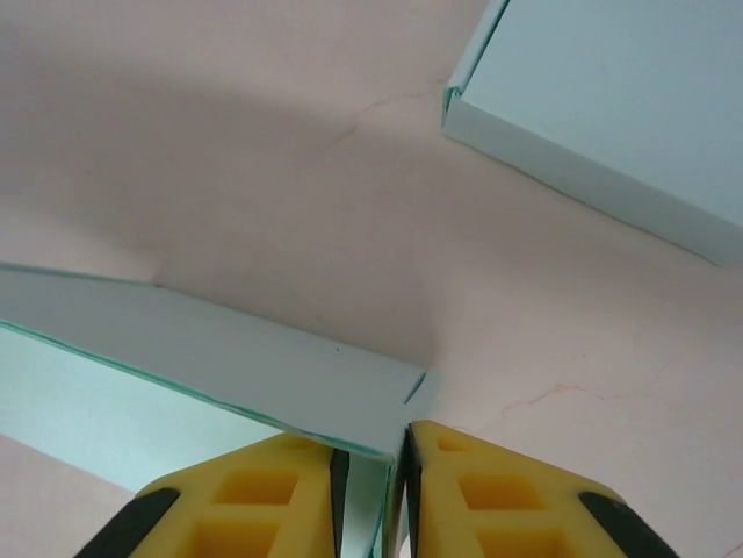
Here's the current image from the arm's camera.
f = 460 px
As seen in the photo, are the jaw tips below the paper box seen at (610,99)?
Yes.
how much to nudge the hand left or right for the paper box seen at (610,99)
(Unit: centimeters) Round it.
Right: 10 centimeters.
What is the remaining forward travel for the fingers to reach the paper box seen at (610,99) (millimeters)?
131 millimeters.
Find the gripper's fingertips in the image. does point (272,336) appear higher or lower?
Higher.
